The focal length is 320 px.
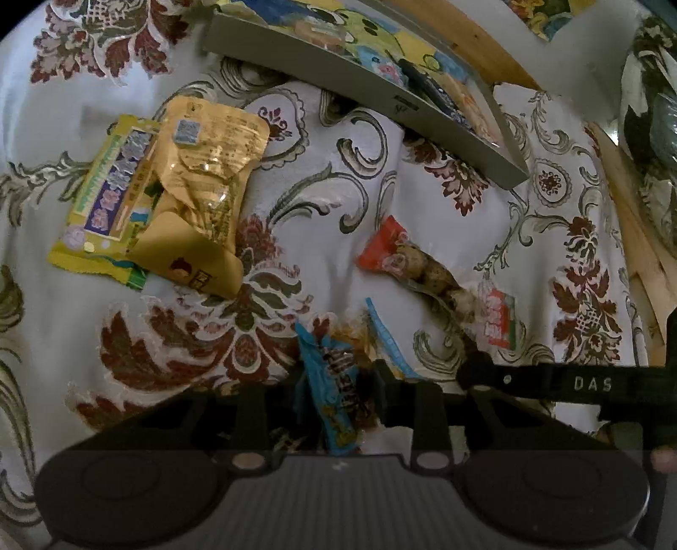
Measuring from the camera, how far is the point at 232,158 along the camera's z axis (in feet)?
0.495

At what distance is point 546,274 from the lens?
27.6 cm

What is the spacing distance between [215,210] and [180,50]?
0.164 m

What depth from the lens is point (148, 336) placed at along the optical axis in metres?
0.130

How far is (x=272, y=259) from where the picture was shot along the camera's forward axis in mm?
184

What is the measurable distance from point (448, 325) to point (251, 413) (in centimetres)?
19.1

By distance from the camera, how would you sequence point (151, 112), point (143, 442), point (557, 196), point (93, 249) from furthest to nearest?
point (557, 196)
point (151, 112)
point (93, 249)
point (143, 442)

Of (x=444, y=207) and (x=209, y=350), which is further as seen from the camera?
(x=444, y=207)

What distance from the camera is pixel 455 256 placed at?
0.909 ft

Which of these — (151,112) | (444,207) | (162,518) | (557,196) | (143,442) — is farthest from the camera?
(557,196)

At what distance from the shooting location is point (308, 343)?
0.154m

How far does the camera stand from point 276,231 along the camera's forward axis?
184mm

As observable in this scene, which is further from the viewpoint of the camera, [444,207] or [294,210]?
[444,207]

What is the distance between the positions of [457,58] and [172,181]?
18.92 inches

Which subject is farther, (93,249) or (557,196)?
(557,196)

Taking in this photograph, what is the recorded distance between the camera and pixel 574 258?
0.270 metres

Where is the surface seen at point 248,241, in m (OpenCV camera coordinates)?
(-0.054, -0.031, 0.175)

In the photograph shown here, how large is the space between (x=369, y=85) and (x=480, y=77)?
1.053 ft

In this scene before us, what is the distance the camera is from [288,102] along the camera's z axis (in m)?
0.204

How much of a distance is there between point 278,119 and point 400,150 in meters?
0.109

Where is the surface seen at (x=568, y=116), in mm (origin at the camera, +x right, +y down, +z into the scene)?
(364, -286, 343)

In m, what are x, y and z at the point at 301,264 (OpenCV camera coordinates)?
(-0.025, -0.019, 0.194)

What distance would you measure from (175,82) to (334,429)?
25.9 centimetres
